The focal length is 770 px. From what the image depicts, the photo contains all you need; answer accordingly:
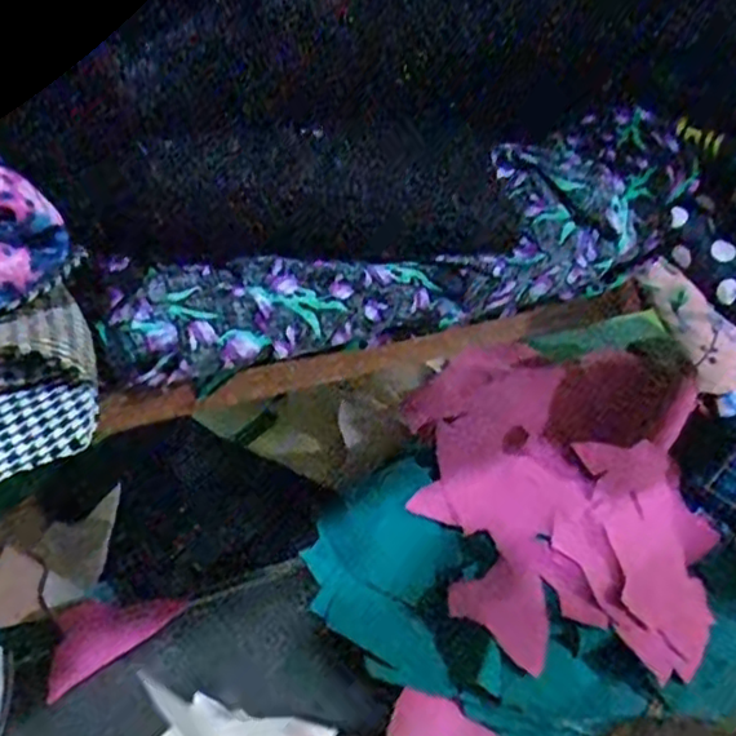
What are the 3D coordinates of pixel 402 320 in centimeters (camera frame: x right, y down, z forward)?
(1.0, -1.4, 22.6)

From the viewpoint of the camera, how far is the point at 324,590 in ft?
1.52

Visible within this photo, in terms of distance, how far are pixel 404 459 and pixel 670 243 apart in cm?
28.4

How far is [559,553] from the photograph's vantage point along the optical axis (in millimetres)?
497

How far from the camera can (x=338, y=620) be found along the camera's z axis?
44.1 centimetres

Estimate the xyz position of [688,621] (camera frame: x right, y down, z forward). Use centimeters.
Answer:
(20.4, 16.1, 48.8)

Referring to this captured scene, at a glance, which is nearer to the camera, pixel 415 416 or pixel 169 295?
pixel 169 295

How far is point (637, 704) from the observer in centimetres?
43.8

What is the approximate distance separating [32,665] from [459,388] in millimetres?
359

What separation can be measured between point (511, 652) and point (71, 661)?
24.3 cm

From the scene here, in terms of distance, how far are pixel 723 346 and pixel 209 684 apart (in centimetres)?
30.6

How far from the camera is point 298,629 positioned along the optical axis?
437 mm

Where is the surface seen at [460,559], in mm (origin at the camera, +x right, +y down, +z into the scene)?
(59, 123, 492)

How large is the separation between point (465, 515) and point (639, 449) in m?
0.15

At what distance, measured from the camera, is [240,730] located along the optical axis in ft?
1.05

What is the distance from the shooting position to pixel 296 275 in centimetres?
21.3

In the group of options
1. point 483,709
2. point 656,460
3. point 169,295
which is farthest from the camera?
point 656,460

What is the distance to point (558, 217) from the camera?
0.772ft

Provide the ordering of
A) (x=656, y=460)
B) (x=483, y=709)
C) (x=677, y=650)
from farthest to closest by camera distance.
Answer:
(x=656, y=460) → (x=677, y=650) → (x=483, y=709)

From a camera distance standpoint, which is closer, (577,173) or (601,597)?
(577,173)

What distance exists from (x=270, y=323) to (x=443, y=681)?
0.968ft

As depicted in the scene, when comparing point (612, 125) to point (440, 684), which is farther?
point (440, 684)

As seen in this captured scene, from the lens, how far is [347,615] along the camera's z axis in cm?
44.7
